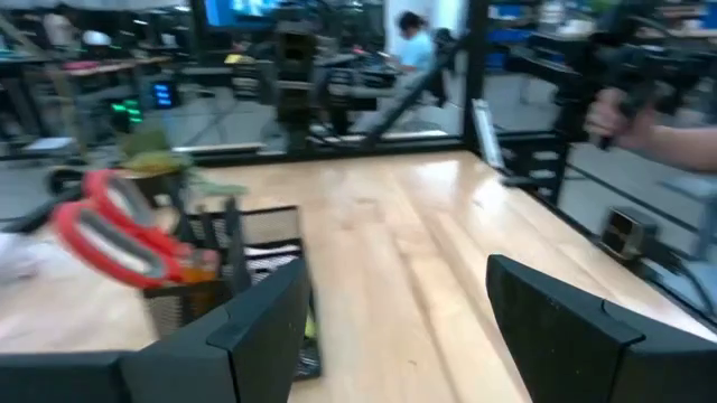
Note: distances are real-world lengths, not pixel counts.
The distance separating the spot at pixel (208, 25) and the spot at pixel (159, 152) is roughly 84.7 centimeters.
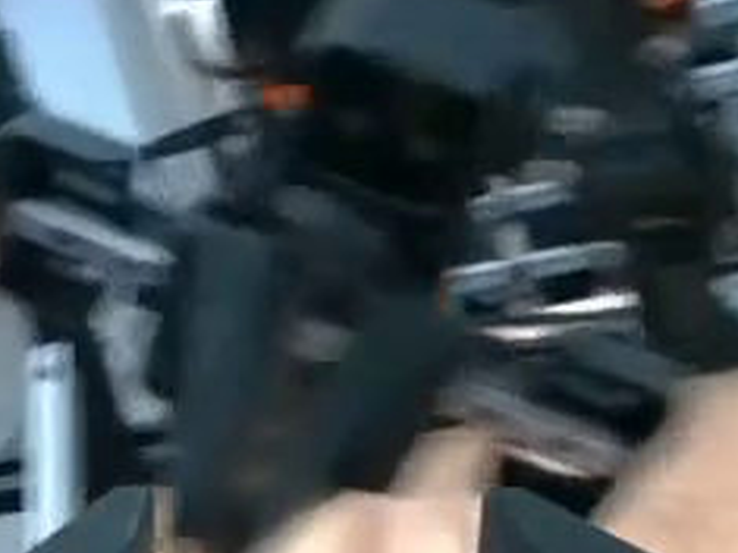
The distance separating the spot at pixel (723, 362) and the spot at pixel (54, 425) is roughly 38.6 centimeters.
